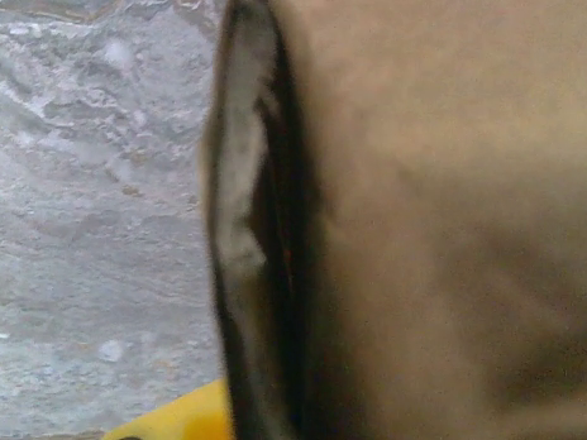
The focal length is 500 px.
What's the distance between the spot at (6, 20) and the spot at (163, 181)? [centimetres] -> 14.6 cm.
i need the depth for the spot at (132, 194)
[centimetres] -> 26.7 cm.
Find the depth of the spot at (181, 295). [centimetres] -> 25.2 cm.
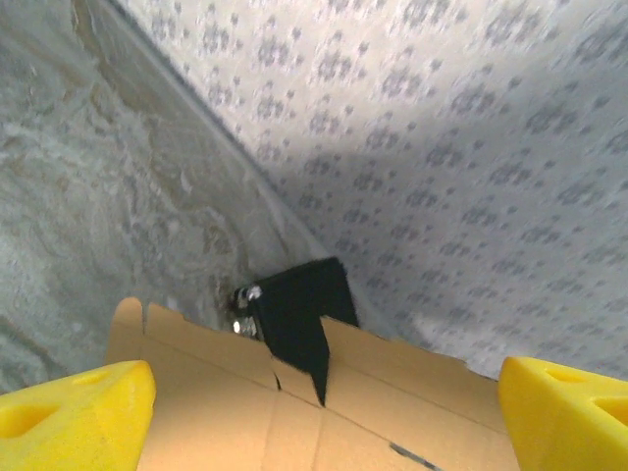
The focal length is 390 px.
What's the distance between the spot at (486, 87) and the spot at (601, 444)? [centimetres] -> 44.8 cm.
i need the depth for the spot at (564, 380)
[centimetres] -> 7.6 cm.
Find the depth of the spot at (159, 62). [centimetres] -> 56.7 cm.
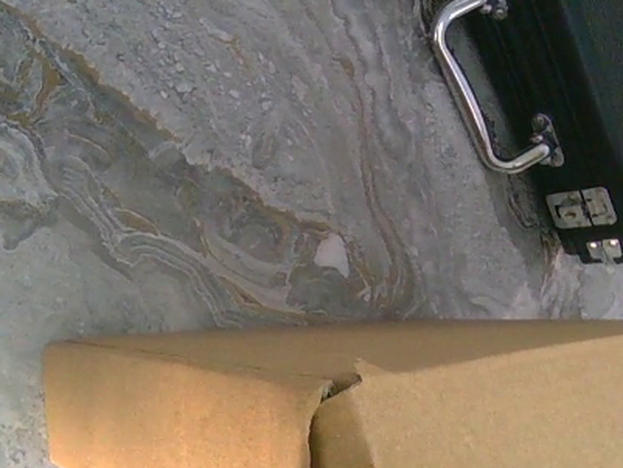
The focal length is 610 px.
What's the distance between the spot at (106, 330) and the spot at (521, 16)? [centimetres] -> 26.6 cm.
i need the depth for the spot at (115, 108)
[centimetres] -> 22.4 cm.
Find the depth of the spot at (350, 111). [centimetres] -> 29.7 cm.
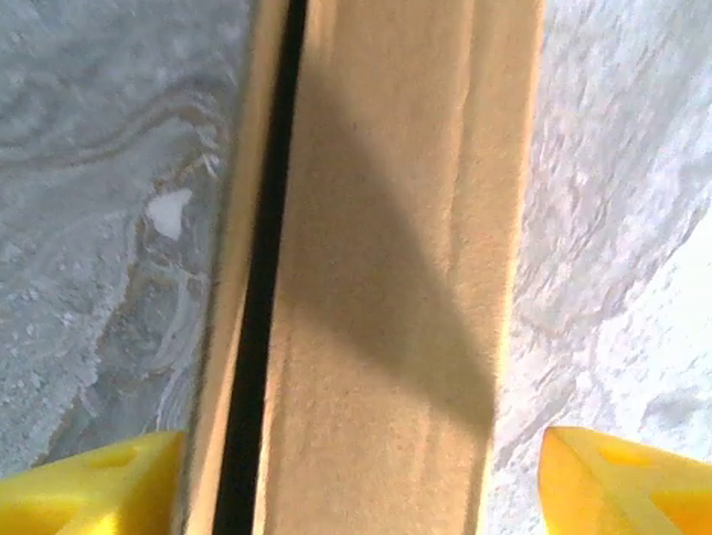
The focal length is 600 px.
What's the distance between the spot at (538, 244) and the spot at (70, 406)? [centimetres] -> 20.8 cm.
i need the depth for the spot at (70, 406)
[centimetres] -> 26.1 cm.
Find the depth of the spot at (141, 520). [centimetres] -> 7.6 cm.
